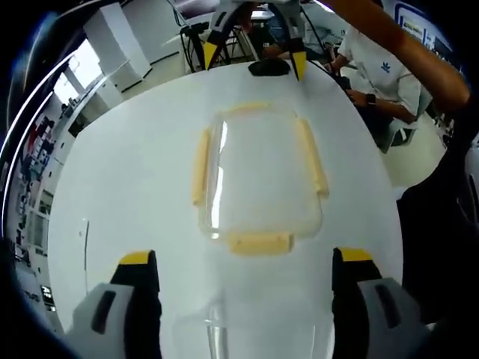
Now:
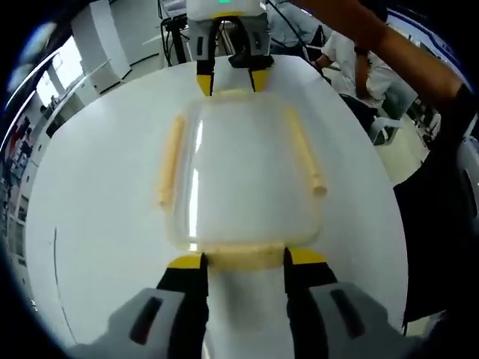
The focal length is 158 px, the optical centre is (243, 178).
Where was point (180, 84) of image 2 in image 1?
[204, 92]
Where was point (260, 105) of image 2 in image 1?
[277, 115]
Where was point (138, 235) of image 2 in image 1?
[173, 226]
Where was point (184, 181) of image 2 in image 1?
[213, 183]
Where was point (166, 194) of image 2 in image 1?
[198, 193]
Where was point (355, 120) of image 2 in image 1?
[364, 126]
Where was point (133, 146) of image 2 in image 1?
[166, 151]
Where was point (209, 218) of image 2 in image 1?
[232, 213]
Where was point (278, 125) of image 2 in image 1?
[291, 134]
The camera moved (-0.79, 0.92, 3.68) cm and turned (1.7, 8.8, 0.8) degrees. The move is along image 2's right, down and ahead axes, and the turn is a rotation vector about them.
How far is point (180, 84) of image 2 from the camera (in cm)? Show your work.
In image 1: (204, 92)
Lens distortion: too large to triangulate
Depth ≈ 25.5 cm
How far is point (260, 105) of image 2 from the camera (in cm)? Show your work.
In image 1: (277, 115)
Lens distortion: too large to triangulate
Depth ≈ 20.3 cm
